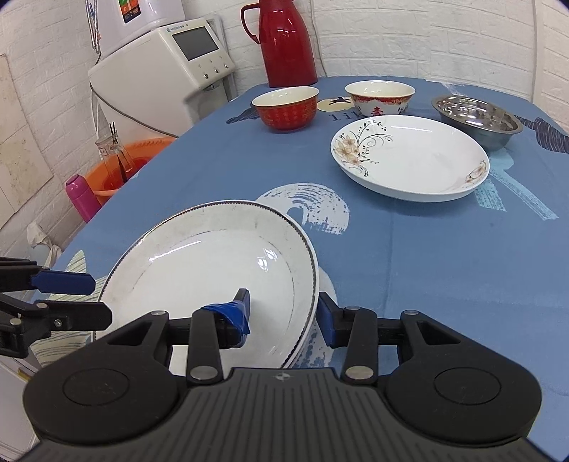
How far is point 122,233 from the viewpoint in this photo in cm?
29.5

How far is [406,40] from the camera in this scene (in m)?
0.534

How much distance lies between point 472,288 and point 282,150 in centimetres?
29.3

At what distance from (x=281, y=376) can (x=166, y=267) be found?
163 millimetres

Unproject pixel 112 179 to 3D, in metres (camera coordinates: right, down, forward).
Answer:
(-0.553, -0.166, 0.716)

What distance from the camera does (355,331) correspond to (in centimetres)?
7.9

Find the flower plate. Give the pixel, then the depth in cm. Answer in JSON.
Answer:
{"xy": [413, 156], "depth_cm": 28.6}

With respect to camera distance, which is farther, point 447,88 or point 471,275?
point 447,88

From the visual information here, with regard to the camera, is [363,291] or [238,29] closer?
[363,291]

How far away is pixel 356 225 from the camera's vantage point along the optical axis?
0.231 metres

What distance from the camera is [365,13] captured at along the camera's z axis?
51.6 centimetres

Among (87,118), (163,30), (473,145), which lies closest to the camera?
(473,145)

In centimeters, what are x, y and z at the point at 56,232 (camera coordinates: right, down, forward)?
(-80.9, 0.5, 68.4)

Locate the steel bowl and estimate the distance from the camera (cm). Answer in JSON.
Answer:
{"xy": [477, 119], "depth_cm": 30.9}

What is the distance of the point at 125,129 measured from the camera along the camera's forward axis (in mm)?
762

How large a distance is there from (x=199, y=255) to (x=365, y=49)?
0.730 meters

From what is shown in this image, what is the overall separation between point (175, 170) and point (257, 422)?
41.1 cm

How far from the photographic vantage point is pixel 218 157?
38.7 cm

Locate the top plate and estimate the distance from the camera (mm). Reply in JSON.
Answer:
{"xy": [213, 270], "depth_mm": 183}

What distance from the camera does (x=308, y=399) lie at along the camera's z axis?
0.047 meters
